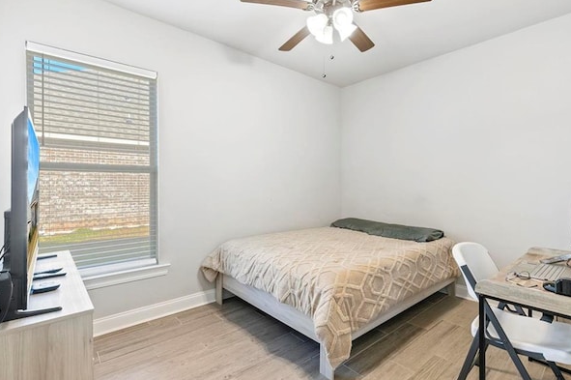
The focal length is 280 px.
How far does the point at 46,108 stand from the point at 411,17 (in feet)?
9.83

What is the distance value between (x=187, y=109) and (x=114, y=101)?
1.97 ft

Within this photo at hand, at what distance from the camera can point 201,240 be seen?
276 cm

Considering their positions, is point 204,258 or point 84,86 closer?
point 84,86

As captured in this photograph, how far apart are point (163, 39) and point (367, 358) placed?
3091mm

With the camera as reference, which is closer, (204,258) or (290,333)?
(290,333)

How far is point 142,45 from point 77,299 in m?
2.12

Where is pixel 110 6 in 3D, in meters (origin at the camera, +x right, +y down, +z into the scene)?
(-1.42, -1.49, 2.23)

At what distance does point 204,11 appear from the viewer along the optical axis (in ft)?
7.61

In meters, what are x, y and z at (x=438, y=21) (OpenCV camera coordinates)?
(1.37, -1.51, 2.42)

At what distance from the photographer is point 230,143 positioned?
9.69 feet

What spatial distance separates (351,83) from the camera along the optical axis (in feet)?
13.0

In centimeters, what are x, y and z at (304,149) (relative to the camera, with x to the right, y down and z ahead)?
(26, -55, 370)

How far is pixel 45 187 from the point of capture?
203cm

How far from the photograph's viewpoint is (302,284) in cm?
184

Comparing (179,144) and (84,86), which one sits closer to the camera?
(84,86)

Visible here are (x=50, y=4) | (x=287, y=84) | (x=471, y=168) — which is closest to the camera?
(x=50, y=4)

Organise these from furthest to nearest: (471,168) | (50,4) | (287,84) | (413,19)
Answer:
(287,84)
(471,168)
(413,19)
(50,4)

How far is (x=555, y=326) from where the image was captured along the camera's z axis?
4.88ft

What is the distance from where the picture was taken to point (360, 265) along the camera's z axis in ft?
6.45

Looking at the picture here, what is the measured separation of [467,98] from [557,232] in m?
1.52

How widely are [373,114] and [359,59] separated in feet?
2.72

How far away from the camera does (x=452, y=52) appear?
2.99 meters
